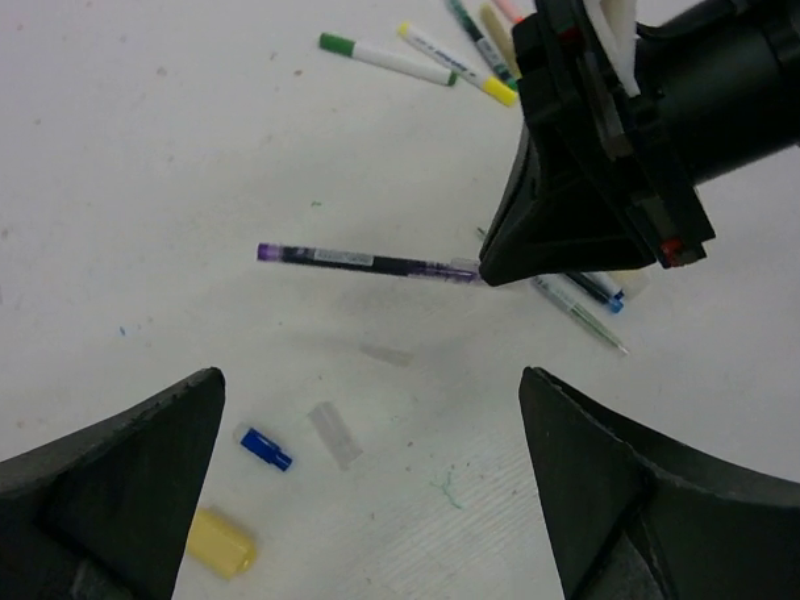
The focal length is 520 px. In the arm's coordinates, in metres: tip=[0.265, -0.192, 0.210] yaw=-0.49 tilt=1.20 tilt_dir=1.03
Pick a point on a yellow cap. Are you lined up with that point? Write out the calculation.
Yellow cap: at (221, 546)
Spot straight below the gripper: (349, 432)
Offset right in the image ≈ -0.071 m
Offset up in the image ≈ -0.066 m
Image right, in the arm's axes = (cos(yaw), sin(yaw)) = (cos(-0.49), sin(-0.49)) = (0.882, -0.471)
Image up, in the arm's axes = (-sin(yaw), cos(yaw)) = (0.471, 0.882)
Move = offset right × image right + offset up × image up = -0.071 × (0.882, -0.471) + (-0.066) × (0.471, 0.882) = (-0.094, -0.025) m
Goal = tip + move = (0.265, -0.192) + (-0.094, -0.025) = (0.171, -0.217) m
Distance to move = √((-0.094)² + (-0.025)²) = 0.097 m
Lined up (within 0.02 m)? 0.097 ≥ 0.02, so no
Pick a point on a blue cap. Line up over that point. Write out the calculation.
Blue cap: at (254, 441)
Spot straight below the gripper: (349, 432)
Offset right in the image ≈ -0.059 m
Offset up in the image ≈ -0.008 m
Image right, in the arm's axes = (cos(yaw), sin(yaw)) = (cos(-0.49), sin(-0.49)) = (0.882, -0.471)
Image up, in the arm's axes = (-sin(yaw), cos(yaw)) = (0.471, 0.882)
Move = offset right × image right + offset up × image up = -0.059 × (0.882, -0.471) + (-0.008) × (0.471, 0.882) = (-0.056, 0.021) m
Goal = tip + move = (0.265, -0.192) + (-0.056, 0.021) = (0.209, -0.171) m
Distance to move = √((-0.056)² + 0.021²) = 0.060 m
Already lined up (within 0.02 m)? 0.060 ≥ 0.02, so no
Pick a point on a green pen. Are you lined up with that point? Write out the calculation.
Green pen: at (484, 46)
Spot straight below the gripper: (349, 432)
Offset right in the image ≈ 0.109 m
Offset up in the image ≈ 0.337 m
Image right, in the arm's axes = (cos(yaw), sin(yaw)) = (cos(-0.49), sin(-0.49)) = (0.882, -0.471)
Image up, in the arm's axes = (-sin(yaw), cos(yaw)) = (0.471, 0.882)
Move = offset right × image right + offset up × image up = 0.109 × (0.882, -0.471) + 0.337 × (0.471, 0.882) = (0.255, 0.246) m
Goal = tip + move = (0.265, -0.192) + (0.255, 0.246) = (0.520, 0.054) m
Distance to move = √(0.255² + 0.246²) = 0.354 m
Lined up (within 0.02 m)? 0.354 ≥ 0.02, so no
